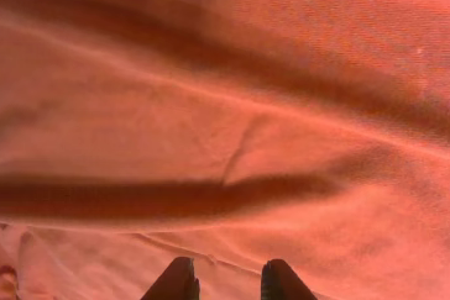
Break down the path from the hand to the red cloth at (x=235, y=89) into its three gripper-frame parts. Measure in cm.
right by 0 cm, up by 2 cm and forward by 9 cm
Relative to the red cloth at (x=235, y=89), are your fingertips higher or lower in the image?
lower
